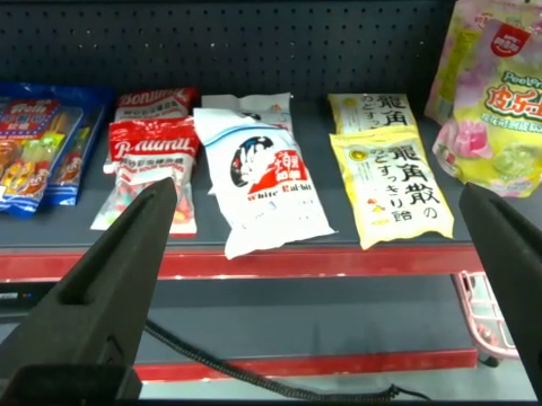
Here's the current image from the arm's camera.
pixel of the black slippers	can't see any black slippers
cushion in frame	NO
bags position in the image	(x=265, y=169)
